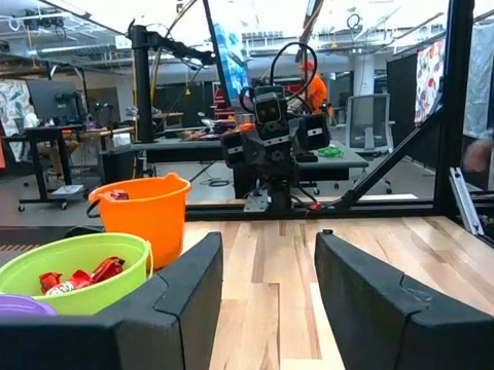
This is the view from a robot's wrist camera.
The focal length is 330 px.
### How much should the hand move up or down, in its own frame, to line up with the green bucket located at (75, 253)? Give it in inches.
6.1 inches down

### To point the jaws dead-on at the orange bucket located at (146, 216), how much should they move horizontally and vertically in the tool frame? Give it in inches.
6.0 inches to the left and 6.1 inches down

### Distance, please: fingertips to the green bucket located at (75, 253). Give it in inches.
14.4 inches

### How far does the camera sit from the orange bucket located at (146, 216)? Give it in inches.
19.8 inches

